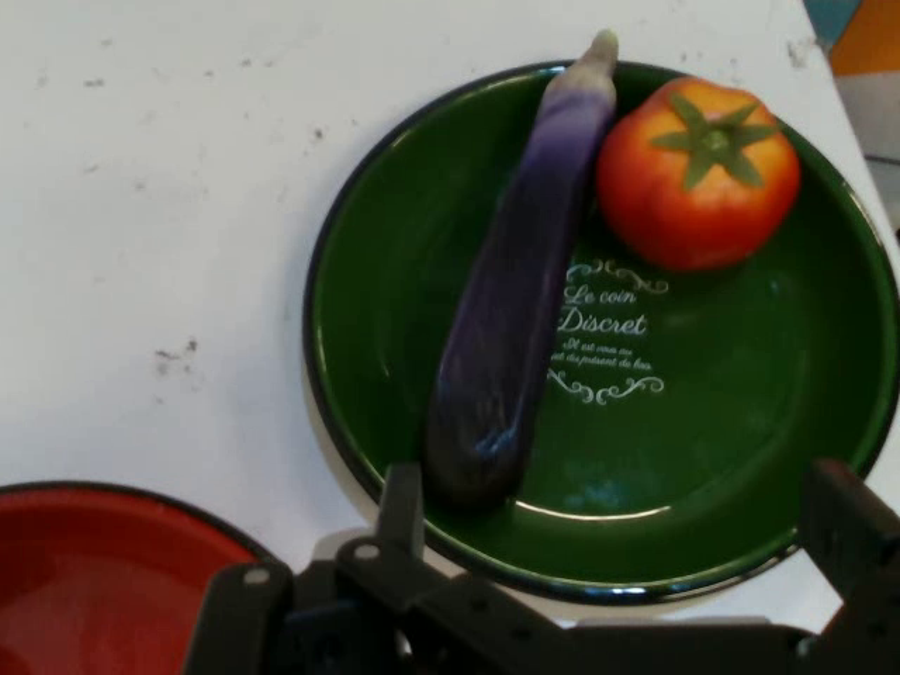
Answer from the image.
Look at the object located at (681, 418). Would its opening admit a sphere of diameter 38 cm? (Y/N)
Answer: N
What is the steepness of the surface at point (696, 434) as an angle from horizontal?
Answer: 2°
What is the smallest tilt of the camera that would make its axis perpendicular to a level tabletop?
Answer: 24°
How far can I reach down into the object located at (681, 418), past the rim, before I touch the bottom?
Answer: 3 cm
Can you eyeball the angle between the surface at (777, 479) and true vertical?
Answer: 44°
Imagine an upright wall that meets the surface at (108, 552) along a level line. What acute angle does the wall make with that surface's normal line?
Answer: 43°
